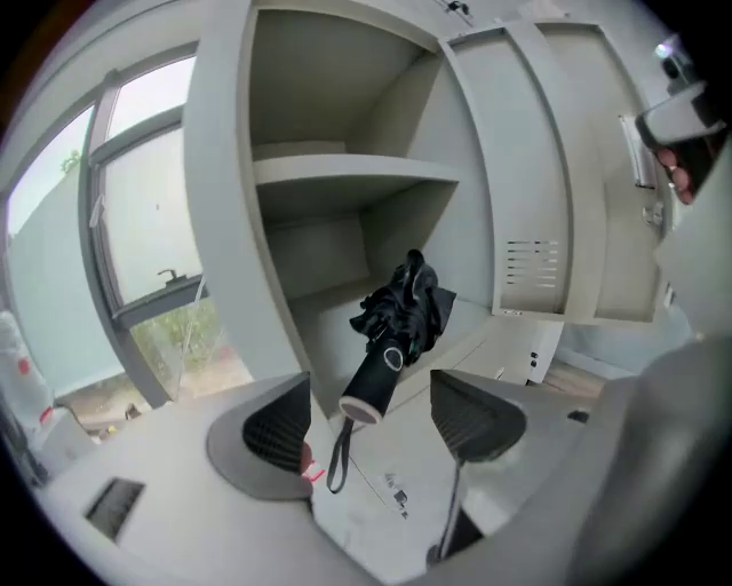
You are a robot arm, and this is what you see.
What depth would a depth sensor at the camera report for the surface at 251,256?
7.1 centimeters
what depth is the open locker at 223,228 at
6.2 centimeters
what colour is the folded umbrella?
black
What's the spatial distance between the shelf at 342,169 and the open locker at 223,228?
12.4 centimeters
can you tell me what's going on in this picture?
a gripper is reaching toward a folded umbrella in front of an open metal locker, with a window off to the left.
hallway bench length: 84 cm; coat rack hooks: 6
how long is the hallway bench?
84 cm
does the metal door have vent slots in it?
yes, it does
